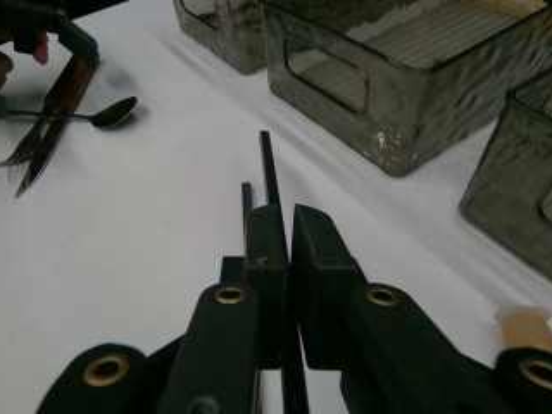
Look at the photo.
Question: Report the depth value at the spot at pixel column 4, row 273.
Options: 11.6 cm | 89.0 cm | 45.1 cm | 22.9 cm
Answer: 22.9 cm

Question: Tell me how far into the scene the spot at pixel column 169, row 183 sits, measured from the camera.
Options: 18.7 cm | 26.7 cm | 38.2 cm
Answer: 26.7 cm

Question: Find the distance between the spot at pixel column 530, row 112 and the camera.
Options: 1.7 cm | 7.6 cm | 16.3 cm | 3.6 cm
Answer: 16.3 cm

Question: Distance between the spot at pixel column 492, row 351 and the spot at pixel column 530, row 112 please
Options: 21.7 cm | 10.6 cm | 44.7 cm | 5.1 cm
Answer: 10.6 cm

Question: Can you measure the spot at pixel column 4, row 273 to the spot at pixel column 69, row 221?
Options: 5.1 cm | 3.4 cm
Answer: 5.1 cm

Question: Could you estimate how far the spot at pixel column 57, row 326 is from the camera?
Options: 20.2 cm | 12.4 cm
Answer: 20.2 cm

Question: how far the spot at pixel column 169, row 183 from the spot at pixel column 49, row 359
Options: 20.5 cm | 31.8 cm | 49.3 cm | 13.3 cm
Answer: 13.3 cm

